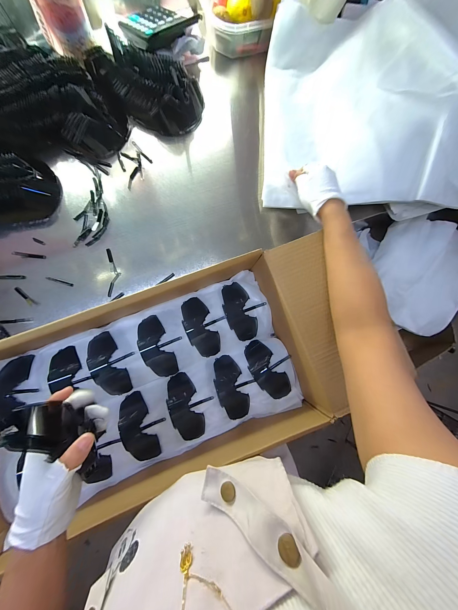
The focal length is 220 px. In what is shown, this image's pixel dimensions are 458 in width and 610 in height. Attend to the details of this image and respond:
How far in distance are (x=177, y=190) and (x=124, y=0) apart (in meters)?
0.462

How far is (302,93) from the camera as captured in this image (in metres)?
0.492

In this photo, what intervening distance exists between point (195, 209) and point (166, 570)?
0.507 meters

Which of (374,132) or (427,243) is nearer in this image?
(374,132)

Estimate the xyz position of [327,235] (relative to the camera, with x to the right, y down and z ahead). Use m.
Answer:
(0.170, -0.120, 0.385)

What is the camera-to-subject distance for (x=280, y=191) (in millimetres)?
465

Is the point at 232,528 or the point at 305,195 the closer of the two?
the point at 232,528

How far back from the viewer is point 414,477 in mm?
163

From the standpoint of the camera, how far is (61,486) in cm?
23.5

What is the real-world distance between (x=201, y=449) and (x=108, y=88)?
787 millimetres

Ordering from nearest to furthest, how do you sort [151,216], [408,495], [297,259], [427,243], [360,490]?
[408,495] → [360,490] → [297,259] → [151,216] → [427,243]

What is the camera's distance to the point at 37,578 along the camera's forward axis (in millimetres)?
228

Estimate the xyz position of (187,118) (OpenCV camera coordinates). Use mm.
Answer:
(-90, -408, 489)

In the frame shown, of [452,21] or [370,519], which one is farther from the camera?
[452,21]

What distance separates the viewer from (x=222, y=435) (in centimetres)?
49.3

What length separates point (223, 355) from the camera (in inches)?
20.17

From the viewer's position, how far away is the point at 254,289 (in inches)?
19.50

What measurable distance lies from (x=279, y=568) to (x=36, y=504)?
24.1 centimetres

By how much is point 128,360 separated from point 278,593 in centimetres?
38.8

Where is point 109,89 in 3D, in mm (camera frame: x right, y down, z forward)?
(-251, -452, 470)

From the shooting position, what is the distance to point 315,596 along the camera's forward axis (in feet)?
0.443

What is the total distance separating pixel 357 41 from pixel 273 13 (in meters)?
0.183

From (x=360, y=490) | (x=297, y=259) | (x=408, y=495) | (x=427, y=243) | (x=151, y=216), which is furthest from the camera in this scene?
(x=427, y=243)
